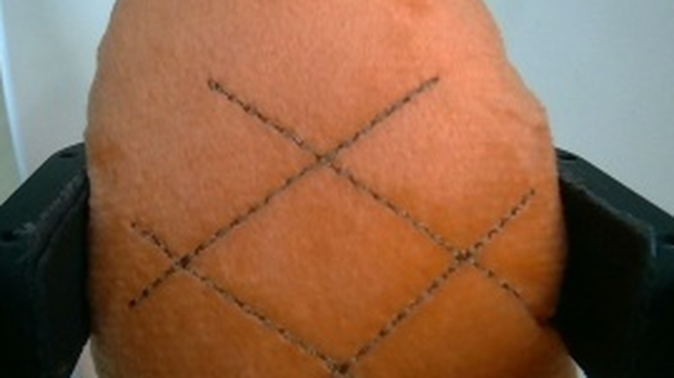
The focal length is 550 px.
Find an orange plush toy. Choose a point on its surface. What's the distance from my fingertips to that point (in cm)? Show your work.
Where the fingertips would meet: pixel (307, 174), depth ≈ 11.4 cm
Orange plush toy: pixel (329, 219), depth ≈ 6.4 cm
Ahead = object depth - fingertip depth = 6.4 - 11.4 = -5.0 cm
Right of the fingertips ≈ -0.2 cm
Down from the fingertips ≈ 0.2 cm
Distance = √(ahead² + right² + down²) = √((-5.0)² + (-0.2)² + 0.2²) = 5.0 cm
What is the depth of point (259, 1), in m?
0.067
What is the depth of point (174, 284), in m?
0.066
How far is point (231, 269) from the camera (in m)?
0.064
